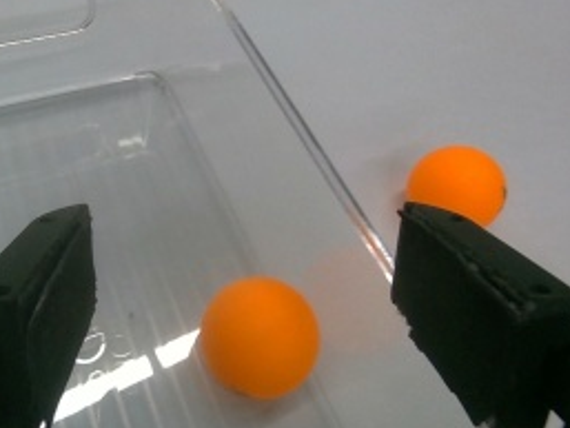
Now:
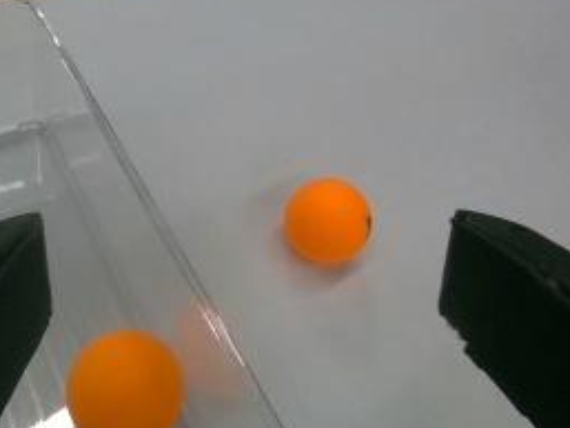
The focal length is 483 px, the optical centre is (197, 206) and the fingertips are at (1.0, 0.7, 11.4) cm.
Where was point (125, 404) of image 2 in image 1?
[262, 350]
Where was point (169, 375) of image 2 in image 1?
[305, 326]
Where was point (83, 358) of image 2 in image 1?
[215, 303]
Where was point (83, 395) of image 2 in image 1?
[214, 340]
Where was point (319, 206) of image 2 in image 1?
[450, 174]
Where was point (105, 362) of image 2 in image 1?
[237, 309]
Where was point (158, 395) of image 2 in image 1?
[293, 346]
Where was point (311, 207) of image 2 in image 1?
[441, 175]
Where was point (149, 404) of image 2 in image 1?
[287, 353]
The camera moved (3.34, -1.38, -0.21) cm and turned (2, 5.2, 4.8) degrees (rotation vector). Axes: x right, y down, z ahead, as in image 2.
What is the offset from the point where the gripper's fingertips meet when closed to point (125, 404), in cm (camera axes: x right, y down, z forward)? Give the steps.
Same point in image 1: (262, 350)
Lens distortion: small
Without the rotation = (262, 350) rotated by (-2, -5.2, -4.8) degrees = (231, 363)
Parallax in x = 231 - 125 = 106 px
Pixels from centre = 231 - 197 = 34 px
Depth = (focal length * move right - pixels from centre * move ahead) / parallax = (483 * 3.34 - 34 * (-0.21)) / 106 = (1613.22 - (-7.14)) / 106 = 1620.36 / 106 = 15.3 cm
Right of the camera = (x - centre x) * depth / focal length = (125 - 197) * 15.3 / 483 = -2.3 cm
Down from the camera = (y - centre y) * depth / focal length = (404 - 206) * 15.3 / 483 = 6.3 cm
From the fingertips = (right, down, depth) - fingertips = (-2.3, 6.3, 15.3) - (1.0, 0.7, 11.4) = (-3.3, 5.6, 3.9) cm
Between the fingers? no
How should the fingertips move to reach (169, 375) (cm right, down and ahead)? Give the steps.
Same point in image 1: (305, 326)
Lens distortion: small
Without the rotation = (305, 326) rotated by (-2, -5.2, -4.8) degrees = (271, 334)
Parallax in x = 271 - 169 = 102 px
Pixels from centre = 271 - 197 = 74 px
Depth = (focal length * move right - pixels from centre * move ahead) / parallax = (483 * 3.34 - 74 * (-0.21)) / 102 = (1613.22 - (-15.54)) / 102 = 1628.76 / 102 = 16.0 cm
Right of the camera = (x - centre x) * depth / focal length = (169 - 197) * 16.0 / 483 = -0.9 cm
Down from the camera = (y - centre y) * depth / focal length = (375 - 206) * 16.0 / 483 = 5.6 cm
From the fingertips = (right, down, depth) - fingertips = (-0.9, 5.6, 16.0) - (1.0, 0.7, 11.4) = (-1.9, 4.9, 4.6) cm
Between the fingers? no
